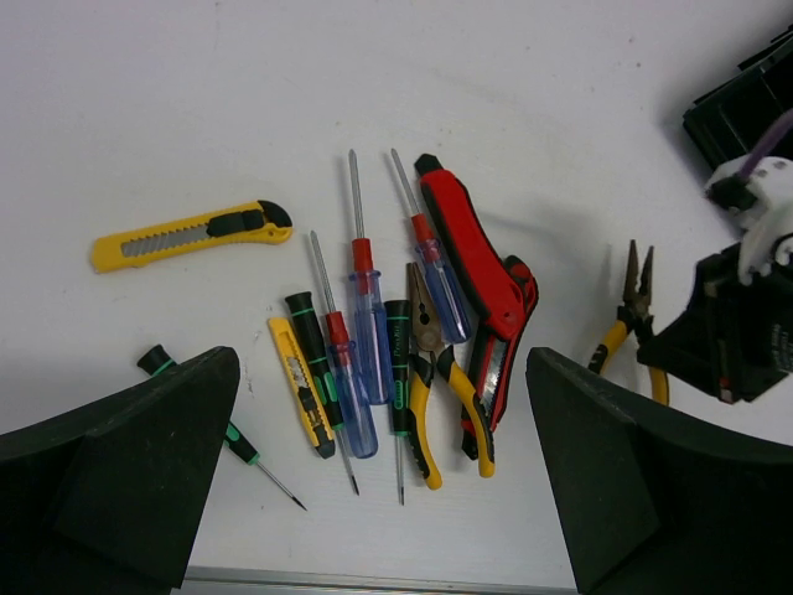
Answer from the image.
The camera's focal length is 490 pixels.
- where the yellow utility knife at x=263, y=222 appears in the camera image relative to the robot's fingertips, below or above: Above
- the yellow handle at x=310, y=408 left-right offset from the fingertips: Left by 5 centimetres
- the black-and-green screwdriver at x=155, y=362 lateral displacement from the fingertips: Left by 14 centimetres
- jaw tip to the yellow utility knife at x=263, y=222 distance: 21 centimetres
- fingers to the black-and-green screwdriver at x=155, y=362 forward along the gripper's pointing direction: 8 centimetres
